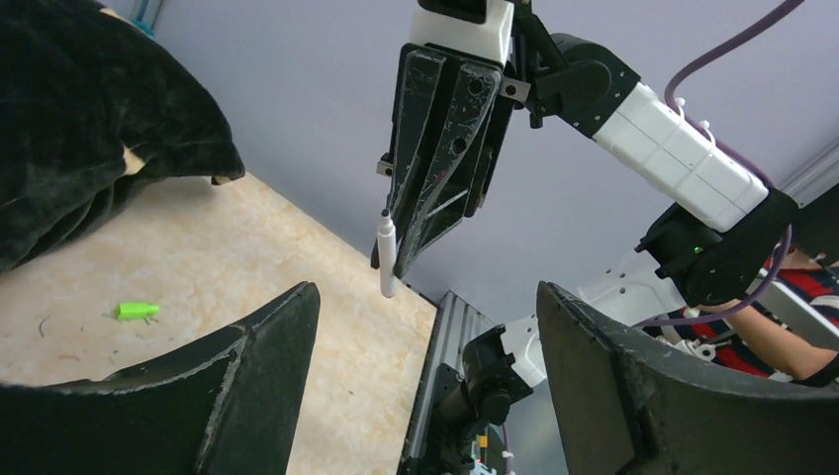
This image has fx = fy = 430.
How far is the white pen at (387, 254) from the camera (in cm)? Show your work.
Physical size ≈ 5.1 cm
Edge pixels: (386, 209), (388, 297)
Apparent size = sqrt((388 - 386)^2 + (297 - 209)^2) = 88 px
Depth = focal length * physical size / apparent size = 430 * 5.1 / 88 = 24.9 cm
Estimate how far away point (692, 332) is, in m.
1.16
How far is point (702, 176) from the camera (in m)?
0.38
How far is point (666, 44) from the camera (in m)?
0.62
